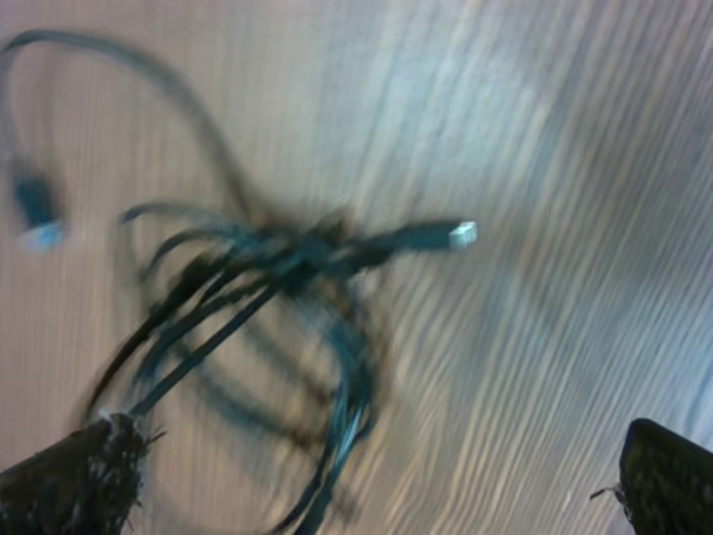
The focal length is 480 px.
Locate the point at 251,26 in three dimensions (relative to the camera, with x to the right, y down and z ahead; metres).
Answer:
(-0.045, -0.105, 0.211)

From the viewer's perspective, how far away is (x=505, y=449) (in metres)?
0.222

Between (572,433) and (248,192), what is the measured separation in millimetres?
185

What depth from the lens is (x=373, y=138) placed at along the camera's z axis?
205 millimetres

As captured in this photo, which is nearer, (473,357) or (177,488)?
(473,357)

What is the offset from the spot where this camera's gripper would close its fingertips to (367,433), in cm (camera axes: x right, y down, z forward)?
(0.0, 5.0, 15.0)

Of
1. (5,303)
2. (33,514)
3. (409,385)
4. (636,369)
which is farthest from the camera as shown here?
(5,303)

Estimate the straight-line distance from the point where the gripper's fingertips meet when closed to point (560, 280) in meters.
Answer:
0.130

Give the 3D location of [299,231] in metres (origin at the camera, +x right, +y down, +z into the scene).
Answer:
(-0.026, -0.017, 0.228)

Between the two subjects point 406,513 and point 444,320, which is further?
point 406,513

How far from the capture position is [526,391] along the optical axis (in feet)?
0.692

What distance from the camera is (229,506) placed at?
11.42 inches

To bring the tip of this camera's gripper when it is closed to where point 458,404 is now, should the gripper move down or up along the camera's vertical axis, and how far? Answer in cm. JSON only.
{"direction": "down", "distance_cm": 3.0}

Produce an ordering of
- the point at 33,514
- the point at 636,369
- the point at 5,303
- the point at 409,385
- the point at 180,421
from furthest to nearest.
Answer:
1. the point at 5,303
2. the point at 180,421
3. the point at 409,385
4. the point at 636,369
5. the point at 33,514

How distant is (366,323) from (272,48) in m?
0.129

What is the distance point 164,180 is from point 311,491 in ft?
0.597

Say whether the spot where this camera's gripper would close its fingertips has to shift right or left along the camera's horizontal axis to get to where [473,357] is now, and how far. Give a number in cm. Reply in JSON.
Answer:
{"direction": "right", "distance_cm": 4.7}

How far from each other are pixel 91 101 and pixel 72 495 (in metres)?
0.227

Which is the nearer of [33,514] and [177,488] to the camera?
[33,514]

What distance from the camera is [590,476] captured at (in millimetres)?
211

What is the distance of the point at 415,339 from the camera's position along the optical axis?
223mm

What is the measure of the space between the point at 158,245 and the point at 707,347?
258 millimetres

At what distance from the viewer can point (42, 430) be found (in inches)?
12.92

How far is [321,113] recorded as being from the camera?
0.210 meters

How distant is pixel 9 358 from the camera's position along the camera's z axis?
0.321 metres

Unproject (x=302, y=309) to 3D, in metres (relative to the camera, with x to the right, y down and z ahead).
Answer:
(-0.026, 0.021, 0.239)

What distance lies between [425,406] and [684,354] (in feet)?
0.371
